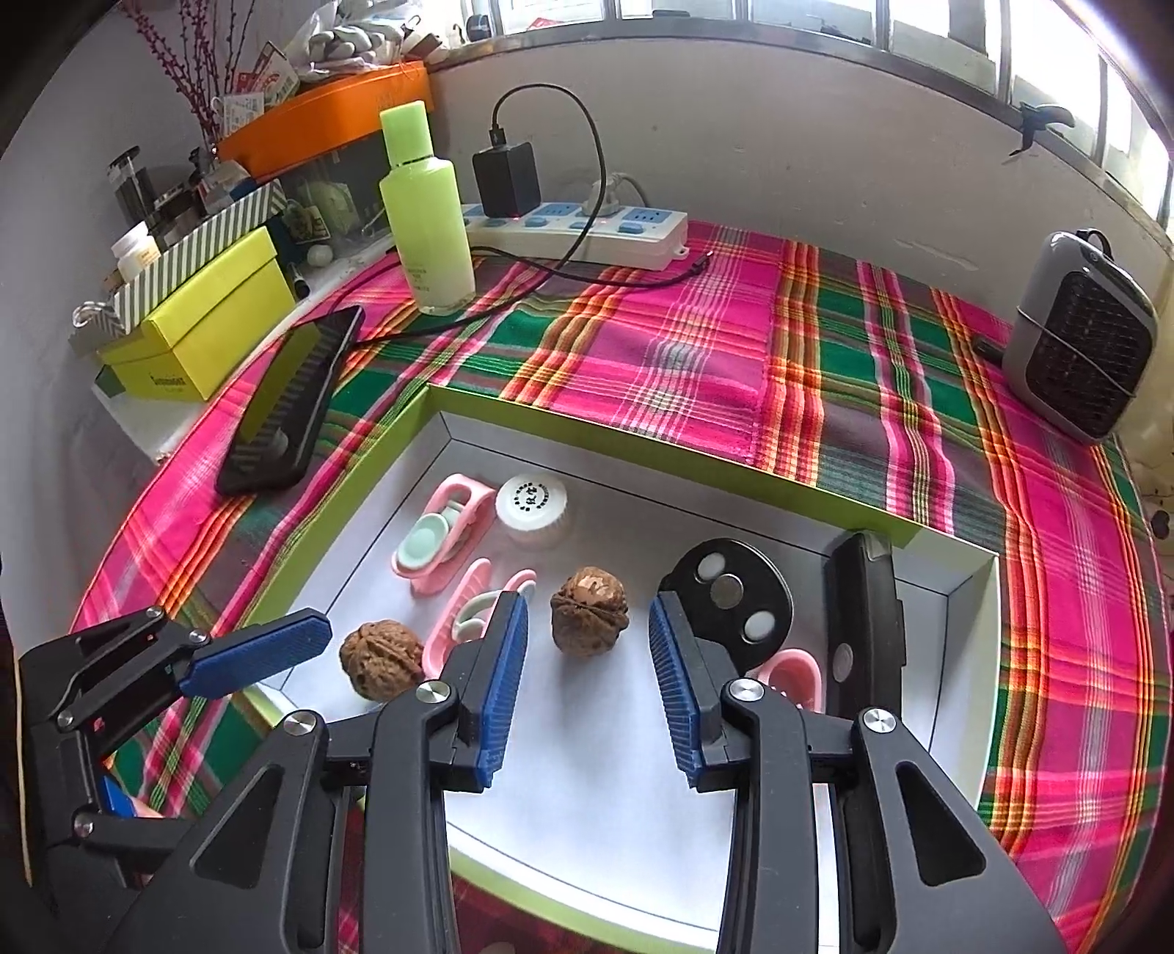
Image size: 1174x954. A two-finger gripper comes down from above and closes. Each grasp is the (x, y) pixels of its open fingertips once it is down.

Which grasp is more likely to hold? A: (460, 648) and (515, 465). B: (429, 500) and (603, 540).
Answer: B

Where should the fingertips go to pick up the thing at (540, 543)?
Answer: [[394, 583], [588, 509]]

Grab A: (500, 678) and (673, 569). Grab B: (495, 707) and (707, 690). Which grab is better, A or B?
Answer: A

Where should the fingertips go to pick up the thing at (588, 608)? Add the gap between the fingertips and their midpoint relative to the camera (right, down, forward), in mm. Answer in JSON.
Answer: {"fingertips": [[522, 640], [659, 609]], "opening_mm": 47, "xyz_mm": [3, 44, 146]}

